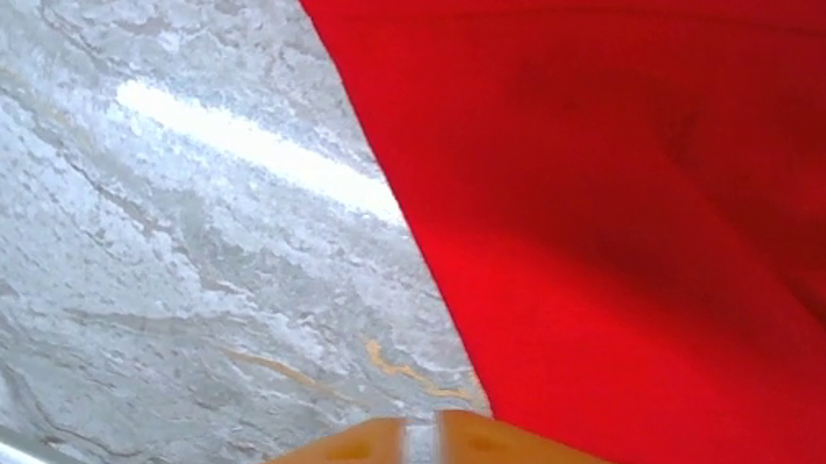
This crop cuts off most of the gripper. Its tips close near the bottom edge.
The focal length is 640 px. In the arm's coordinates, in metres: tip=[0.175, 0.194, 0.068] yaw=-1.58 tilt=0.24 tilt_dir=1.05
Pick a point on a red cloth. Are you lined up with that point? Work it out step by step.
Red cloth: at (631, 40)
Spot straight below the gripper: (469, 280)
Gap right in the image: about 0.031 m
Gap up in the image: about 0.053 m
Image right, in the arm's axes = (cos(yaw), sin(yaw)) = (cos(-1.58), sin(-1.58)) = (-0.009, -1.000)
Image up, in the arm's axes = (-sin(yaw), cos(yaw)) = (1.000, -0.009)
Move = gap right * image right + gap up * image up = 0.031 * (-0.009, -1.000) + 0.053 * (1.000, -0.009) = (0.053, -0.031) m
Goal = tip + move = (0.175, 0.194) + (0.053, -0.031) = (0.228, 0.163) m
Length of the move = sqrt(0.053^2 + (-0.031)^2) = 0.061 m
Lined up (within 0.02 m)? 0.061 >= 0.02, so no
